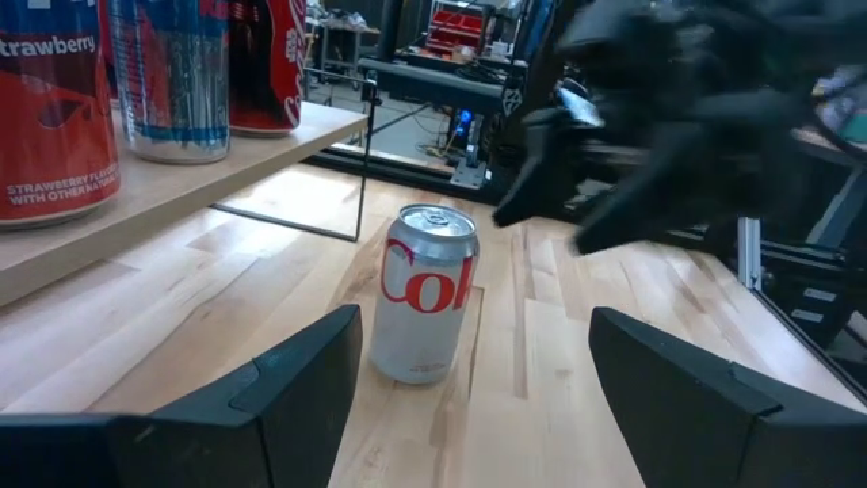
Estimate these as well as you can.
> For a 2cm opening, is the can near (x=423, y=293) narrow enough? (Y/N)
N
> How far does the can near (x=423, y=293) extend at its longest in centimeters?
13.1cm
